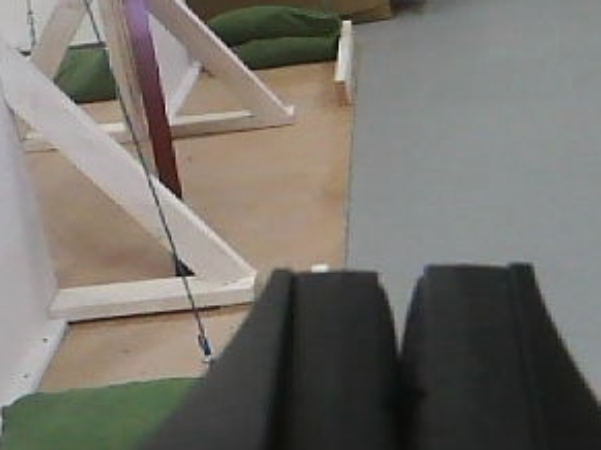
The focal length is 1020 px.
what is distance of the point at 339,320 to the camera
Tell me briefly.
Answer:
About 0.11 m.
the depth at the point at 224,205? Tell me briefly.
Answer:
Roughly 2.40 m from the viewpoint.
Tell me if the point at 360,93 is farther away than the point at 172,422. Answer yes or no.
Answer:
Yes.
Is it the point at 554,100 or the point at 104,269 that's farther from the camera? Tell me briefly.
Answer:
The point at 554,100, I'd say.
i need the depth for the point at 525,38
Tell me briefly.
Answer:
3.24 m from the camera.
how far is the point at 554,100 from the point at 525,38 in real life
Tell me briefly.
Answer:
I get 0.58 m.
